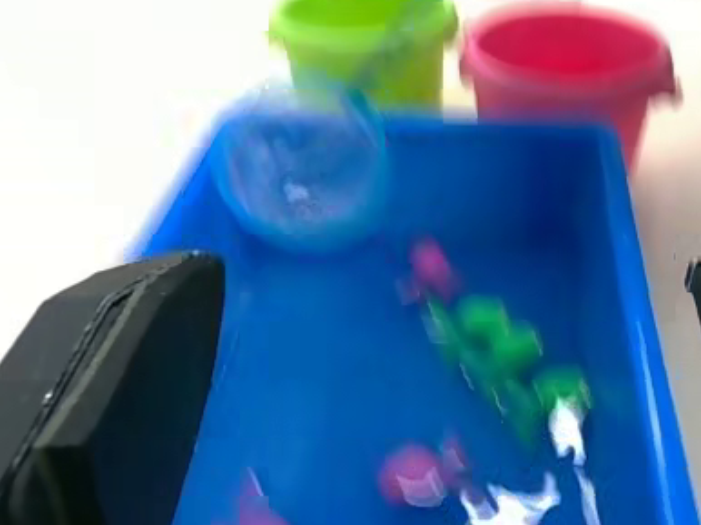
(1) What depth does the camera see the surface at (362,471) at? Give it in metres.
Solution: 0.270 metres.
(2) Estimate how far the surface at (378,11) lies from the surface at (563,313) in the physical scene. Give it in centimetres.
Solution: Around 26.6 centimetres.
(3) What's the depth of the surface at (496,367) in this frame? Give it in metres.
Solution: Roughly 0.285 metres.
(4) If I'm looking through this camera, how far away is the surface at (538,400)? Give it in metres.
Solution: Somewhere near 0.275 metres.
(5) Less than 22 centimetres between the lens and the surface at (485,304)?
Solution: no
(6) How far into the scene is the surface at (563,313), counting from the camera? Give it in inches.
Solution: About 12.5 inches.
